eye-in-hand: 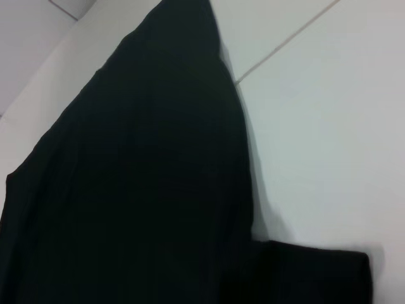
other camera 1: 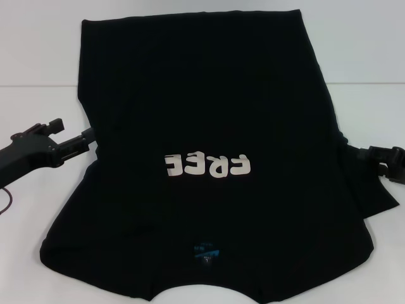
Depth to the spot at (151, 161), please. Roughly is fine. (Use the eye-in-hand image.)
38 centimetres
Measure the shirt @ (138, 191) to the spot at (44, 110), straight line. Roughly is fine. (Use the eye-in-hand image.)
50 centimetres
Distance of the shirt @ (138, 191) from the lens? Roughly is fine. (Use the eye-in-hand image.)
38 centimetres
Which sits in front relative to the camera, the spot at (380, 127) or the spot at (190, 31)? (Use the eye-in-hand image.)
The spot at (380, 127)
